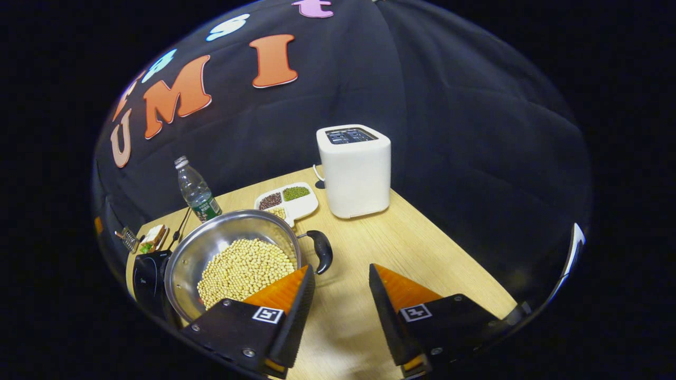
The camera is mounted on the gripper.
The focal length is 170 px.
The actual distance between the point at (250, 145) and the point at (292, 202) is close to 0.326 m.
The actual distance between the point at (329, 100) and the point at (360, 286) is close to 0.626 m.
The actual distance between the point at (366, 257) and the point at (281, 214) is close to 0.203 m.
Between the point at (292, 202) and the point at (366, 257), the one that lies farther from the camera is the point at (292, 202).
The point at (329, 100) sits 0.524 m from the camera.
